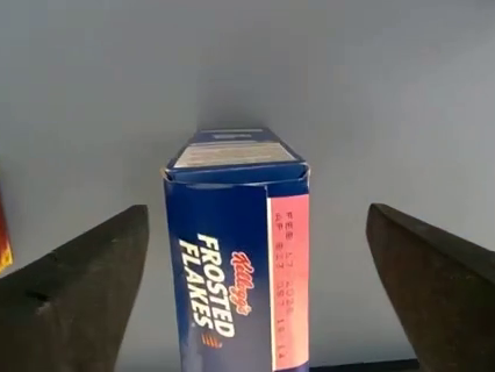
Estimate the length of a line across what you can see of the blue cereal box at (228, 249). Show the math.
Real size ≈ 4.1 cm
Edges: (170, 249), (308, 249)
Apparent size = 308 - 170 = 138 px
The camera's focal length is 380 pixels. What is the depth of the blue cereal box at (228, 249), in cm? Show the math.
Depth = focal length · real size / apparent size = 380 · 4.1 / 138 = 11.3 cm
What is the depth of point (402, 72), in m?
0.228
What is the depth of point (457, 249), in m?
0.075
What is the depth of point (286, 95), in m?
0.230
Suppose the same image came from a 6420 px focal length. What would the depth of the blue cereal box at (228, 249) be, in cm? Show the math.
Depth = focal length · real size / apparent size = 6420 · 4.1 / 138 = 190.7 cm
